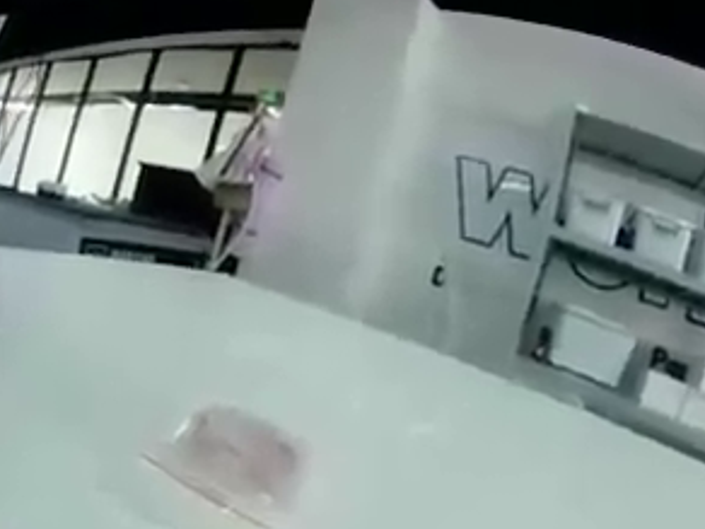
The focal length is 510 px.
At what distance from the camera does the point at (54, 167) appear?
480 cm
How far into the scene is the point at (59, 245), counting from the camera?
230 cm
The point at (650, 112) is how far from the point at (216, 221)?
297 cm
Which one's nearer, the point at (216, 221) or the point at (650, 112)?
The point at (650, 112)
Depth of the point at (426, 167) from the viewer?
327 cm
